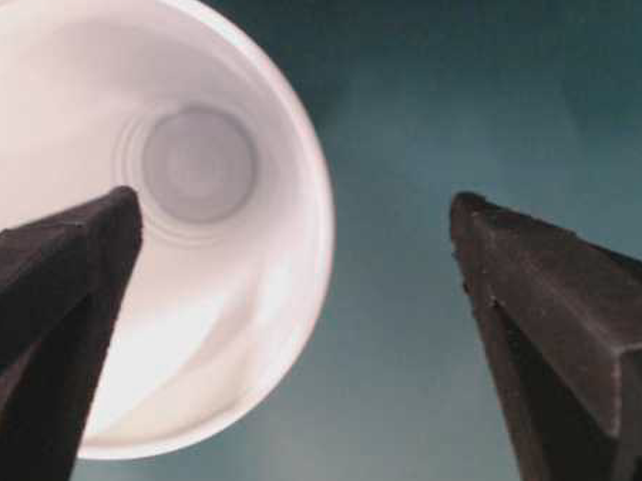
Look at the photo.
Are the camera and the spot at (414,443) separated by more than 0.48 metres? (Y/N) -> N.
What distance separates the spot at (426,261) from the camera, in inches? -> Depth: 8.7 inches.
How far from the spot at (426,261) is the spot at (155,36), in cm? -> 8.6 centimetres
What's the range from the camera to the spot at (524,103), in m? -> The spot at (524,103) sits about 0.211 metres away.
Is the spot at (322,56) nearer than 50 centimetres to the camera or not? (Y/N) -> Y.
